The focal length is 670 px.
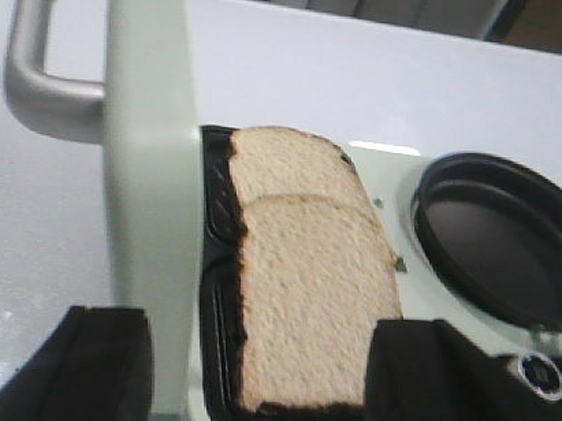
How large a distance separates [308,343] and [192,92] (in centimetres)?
19.7

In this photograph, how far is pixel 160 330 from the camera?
0.837 ft

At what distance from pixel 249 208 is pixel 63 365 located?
0.33 m

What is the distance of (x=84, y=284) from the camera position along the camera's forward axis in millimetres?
456

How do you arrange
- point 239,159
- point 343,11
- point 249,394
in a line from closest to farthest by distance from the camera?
point 249,394, point 239,159, point 343,11

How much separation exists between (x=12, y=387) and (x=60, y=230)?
0.41 meters

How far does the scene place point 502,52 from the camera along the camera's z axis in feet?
2.95

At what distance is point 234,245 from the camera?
0.45 metres

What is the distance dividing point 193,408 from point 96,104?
0.18 metres

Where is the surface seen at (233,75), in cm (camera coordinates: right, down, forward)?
(-4.8, -13.6, 67.5)

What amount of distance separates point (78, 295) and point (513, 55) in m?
0.69

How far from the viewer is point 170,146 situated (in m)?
0.22

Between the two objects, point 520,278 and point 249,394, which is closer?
point 249,394

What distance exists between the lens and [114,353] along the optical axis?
0.318 feet

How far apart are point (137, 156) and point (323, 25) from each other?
2.056 ft

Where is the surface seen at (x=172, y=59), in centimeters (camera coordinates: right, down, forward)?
(-4.0, -5.6, 24.6)

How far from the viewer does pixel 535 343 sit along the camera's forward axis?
1.527ft

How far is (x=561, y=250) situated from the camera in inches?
21.60

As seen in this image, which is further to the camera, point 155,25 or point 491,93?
point 491,93

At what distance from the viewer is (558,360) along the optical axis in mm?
459

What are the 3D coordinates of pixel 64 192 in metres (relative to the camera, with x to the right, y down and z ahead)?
(-0.164, -0.014, 0.506)

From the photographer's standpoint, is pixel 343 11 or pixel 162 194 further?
pixel 343 11

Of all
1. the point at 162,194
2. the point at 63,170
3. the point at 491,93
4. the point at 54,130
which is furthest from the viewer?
the point at 491,93
